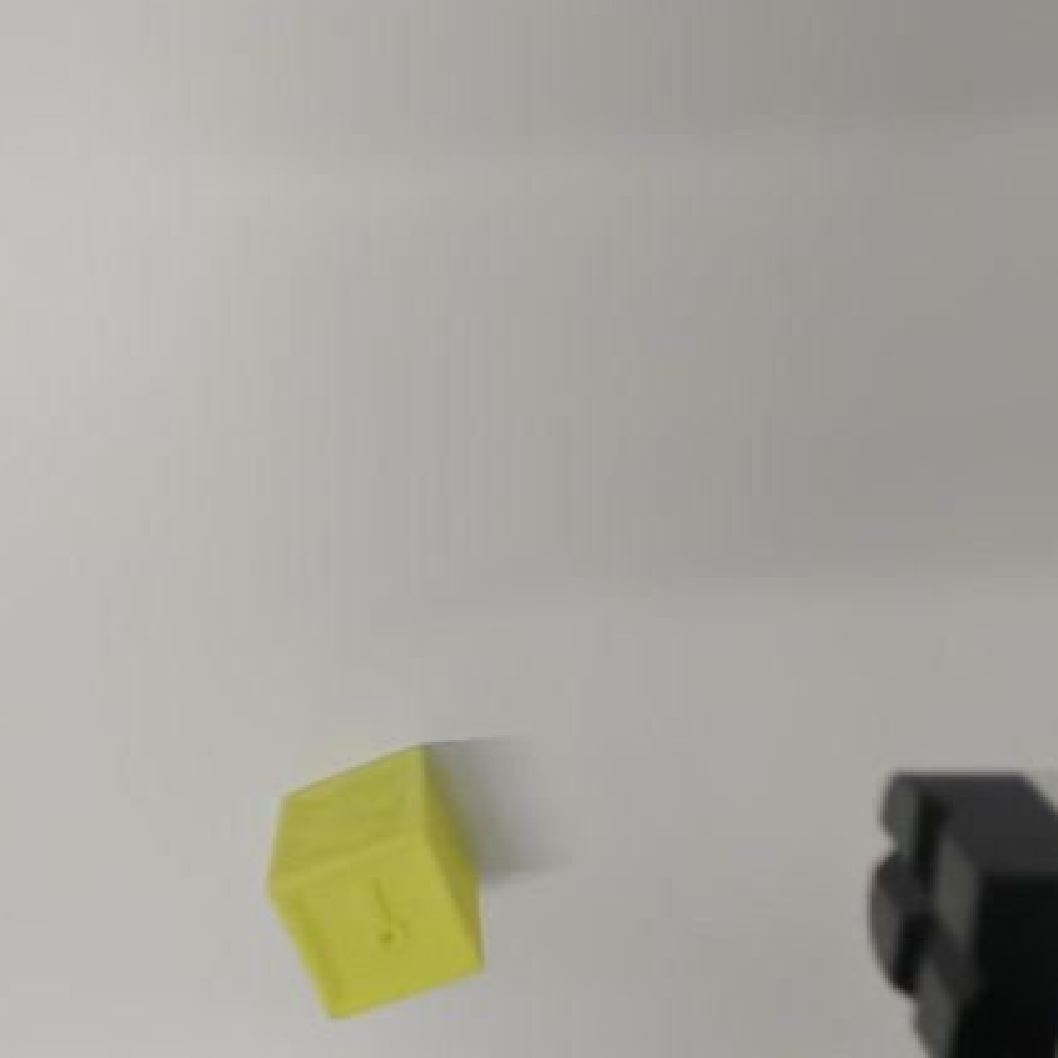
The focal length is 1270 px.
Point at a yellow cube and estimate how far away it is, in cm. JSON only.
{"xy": [374, 883], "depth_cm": 40.3}
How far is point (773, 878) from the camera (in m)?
0.46
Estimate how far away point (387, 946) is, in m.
0.41
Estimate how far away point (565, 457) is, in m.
0.42
